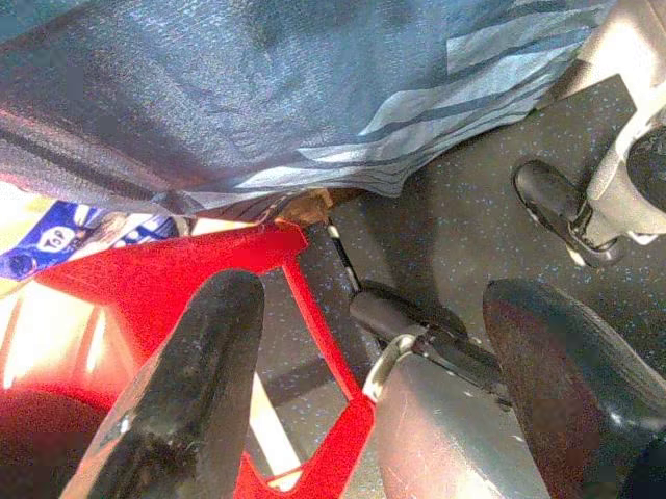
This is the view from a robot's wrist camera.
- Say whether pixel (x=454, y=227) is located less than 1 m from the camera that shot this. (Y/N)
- Y.
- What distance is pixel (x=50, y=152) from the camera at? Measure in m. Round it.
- 0.23 m.
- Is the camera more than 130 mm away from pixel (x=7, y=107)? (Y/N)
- Y.
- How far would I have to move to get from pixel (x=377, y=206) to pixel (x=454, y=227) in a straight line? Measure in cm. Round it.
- 12 cm.
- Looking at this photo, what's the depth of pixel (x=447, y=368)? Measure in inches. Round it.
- 10 in.
